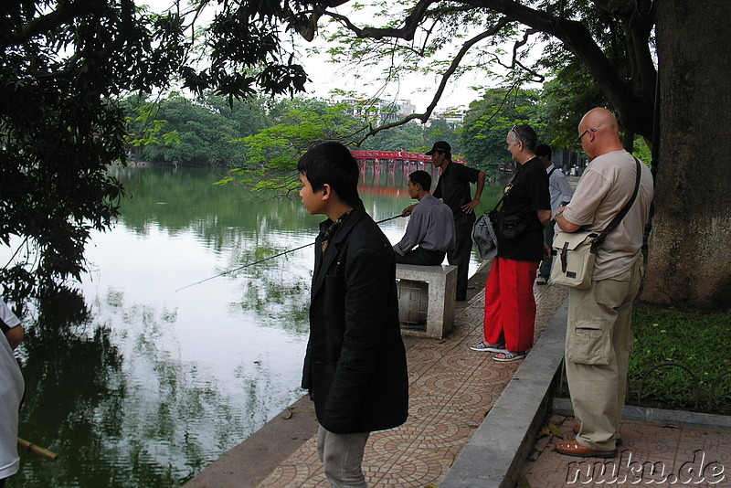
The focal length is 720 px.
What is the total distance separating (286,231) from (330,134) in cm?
709

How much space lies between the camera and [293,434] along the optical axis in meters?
4.50

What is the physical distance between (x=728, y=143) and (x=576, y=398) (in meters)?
3.85

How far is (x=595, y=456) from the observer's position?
11.9ft

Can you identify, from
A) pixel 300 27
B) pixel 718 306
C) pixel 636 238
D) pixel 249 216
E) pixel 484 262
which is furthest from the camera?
pixel 249 216

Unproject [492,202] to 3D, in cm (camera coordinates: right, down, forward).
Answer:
(494, -161, 2797)

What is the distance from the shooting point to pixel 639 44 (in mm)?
9391

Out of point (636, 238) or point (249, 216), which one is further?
point (249, 216)

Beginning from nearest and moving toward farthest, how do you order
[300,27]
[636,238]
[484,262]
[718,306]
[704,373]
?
[636,238] < [704,373] < [718,306] < [300,27] < [484,262]

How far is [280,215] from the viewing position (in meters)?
22.6

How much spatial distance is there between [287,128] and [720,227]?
8.14 m

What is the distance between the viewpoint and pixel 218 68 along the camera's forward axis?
7328 millimetres

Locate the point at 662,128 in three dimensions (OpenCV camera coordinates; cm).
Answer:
(278, -108, 675)

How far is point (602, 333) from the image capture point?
347 centimetres

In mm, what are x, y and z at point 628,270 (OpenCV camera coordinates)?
(1266, 130, 3479)

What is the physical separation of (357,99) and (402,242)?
6.80 metres

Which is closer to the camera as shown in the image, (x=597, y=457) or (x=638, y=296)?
(x=597, y=457)

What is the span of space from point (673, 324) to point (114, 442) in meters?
4.56

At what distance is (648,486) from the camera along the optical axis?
338 centimetres

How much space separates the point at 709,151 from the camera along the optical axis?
6.37m

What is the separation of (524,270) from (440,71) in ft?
24.6

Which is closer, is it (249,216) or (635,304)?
(635,304)

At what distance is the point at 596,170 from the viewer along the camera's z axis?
3.45 meters
